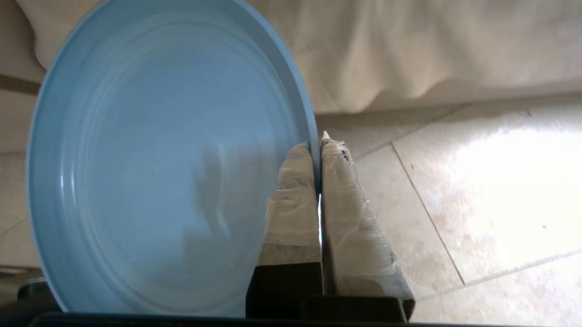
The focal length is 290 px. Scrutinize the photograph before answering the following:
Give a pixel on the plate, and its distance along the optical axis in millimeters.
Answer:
(150, 159), 182 millimeters

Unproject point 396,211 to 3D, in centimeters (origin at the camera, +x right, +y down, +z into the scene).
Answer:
(22.6, 10.4, 64.5)

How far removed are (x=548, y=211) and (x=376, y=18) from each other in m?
0.56

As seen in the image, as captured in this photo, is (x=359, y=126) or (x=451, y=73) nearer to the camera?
(x=451, y=73)

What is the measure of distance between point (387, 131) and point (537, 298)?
16.72 inches

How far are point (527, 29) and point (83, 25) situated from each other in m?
0.30

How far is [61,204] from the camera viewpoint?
0.18 m

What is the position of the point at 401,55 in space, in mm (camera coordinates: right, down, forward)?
(95, -96, 258)

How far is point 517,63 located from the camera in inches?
10.39

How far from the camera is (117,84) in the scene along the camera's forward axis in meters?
0.18

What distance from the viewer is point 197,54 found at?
0.534ft

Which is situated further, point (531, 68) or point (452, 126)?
point (452, 126)

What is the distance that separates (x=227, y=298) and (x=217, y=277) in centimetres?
1.3

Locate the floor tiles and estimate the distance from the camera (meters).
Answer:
(477,200), 0.586 meters

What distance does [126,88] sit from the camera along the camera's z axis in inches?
7.09

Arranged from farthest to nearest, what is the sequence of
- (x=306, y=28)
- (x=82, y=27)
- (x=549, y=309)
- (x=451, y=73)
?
(x=549, y=309), (x=451, y=73), (x=306, y=28), (x=82, y=27)

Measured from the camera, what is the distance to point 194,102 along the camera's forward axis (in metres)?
0.17

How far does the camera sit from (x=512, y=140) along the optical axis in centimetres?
56.4

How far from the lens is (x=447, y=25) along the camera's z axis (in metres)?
0.22
